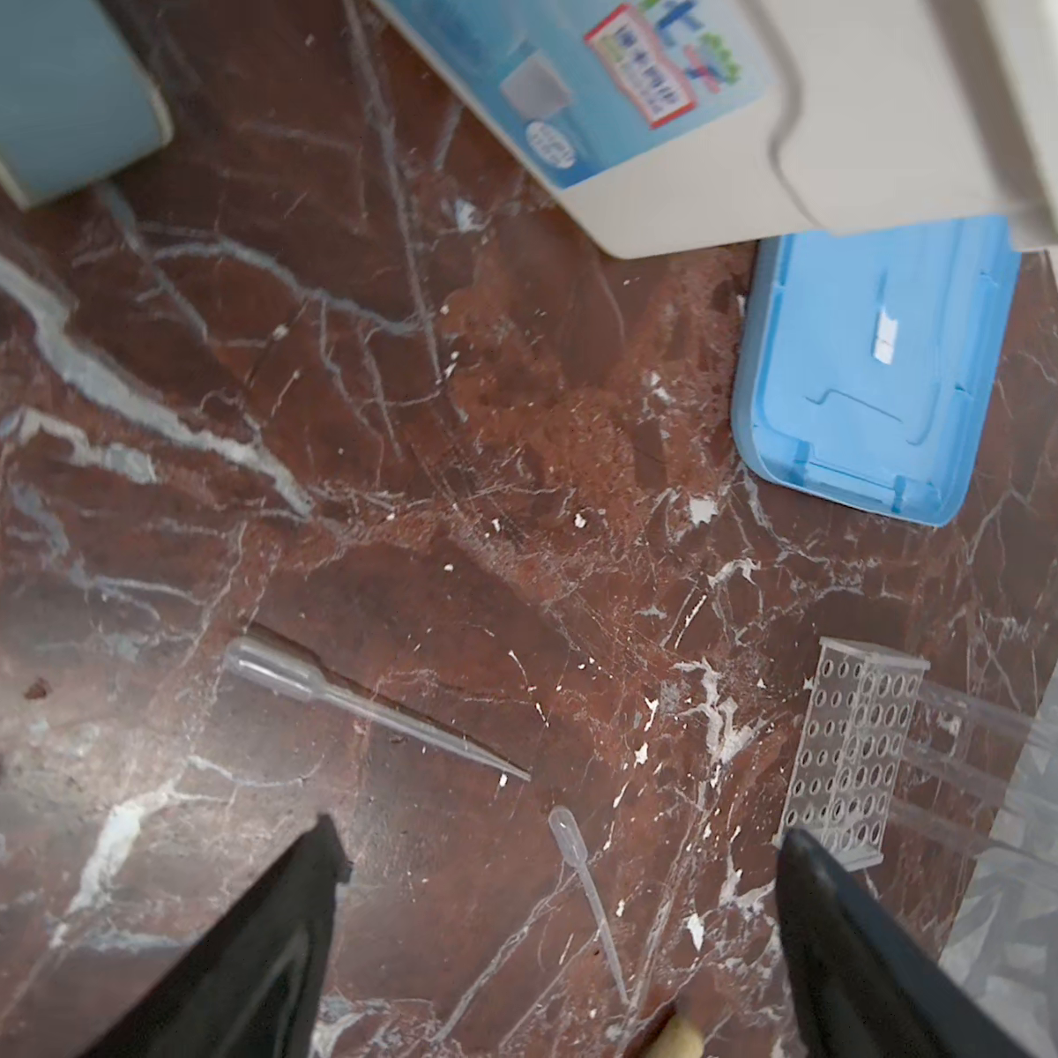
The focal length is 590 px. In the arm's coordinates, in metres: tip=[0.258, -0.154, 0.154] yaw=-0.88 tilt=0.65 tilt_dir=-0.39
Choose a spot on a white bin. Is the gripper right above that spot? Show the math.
White bin: at (841, 115)
Going straight down, the gripper lands at: (319, 614)
Gap right in the picture ≈ 0.090 m
Gap up in the picture ≈ 0.128 m
Picture right, in the arm's axes = (cos(yaw), sin(yaw)) = (cos(-0.88), sin(-0.88)) = (0.637, -0.771)
Picture up, in the arm's axes = (-sin(yaw), cos(yaw)) = (0.771, 0.637)
Move = gap right × picture right + gap up × picture up = 0.090 × (0.637, -0.771) + 0.128 × (0.771, 0.637) = (0.156, 0.012) m
Goal = tip + move = (0.258, -0.154) + (0.156, 0.012) = (0.414, -0.142) m
Length of the move = √(0.156² + 0.012²) = 0.156 m
Lined up (within 0.02 m)? 0.156 ≥ 0.02, so no
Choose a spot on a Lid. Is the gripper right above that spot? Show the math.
Lid: at (876, 317)
Going straight down, the gripper lands at: (319, 614)
Gap right in the picture ≈ 0.326 m
Gap up in the picture ≈ 0.120 m
Picture right, in the arm's axes = (cos(yaw), sin(yaw)) = (cos(-0.88), sin(-0.88)) = (0.637, -0.771)
Picture up, in the arm's axes = (-sin(yaw), cos(yaw)) = (0.771, 0.637)
Move = gap right × picture right + gap up × picture up = 0.326 × (0.637, -0.771) + 0.120 × (0.771, 0.637) = (0.300, -0.175) m
Goal = tip + move = (0.258, -0.154) + (0.300, -0.175) = (0.558, -0.329) m
Length of the move = √(0.300² + (-0.175)²) = 0.347 m
Lined up (within 0.02 m)? 0.347 ≥ 0.02, so no
